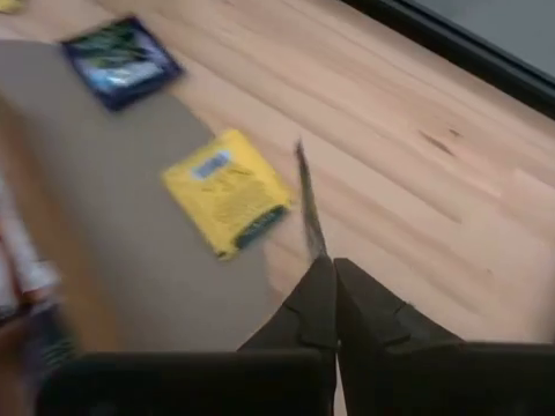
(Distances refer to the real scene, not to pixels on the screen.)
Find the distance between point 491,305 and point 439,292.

about 0.039 m

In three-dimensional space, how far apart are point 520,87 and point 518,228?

about 0.126 m

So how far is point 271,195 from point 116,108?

about 0.132 m

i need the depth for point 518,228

about 0.275 m

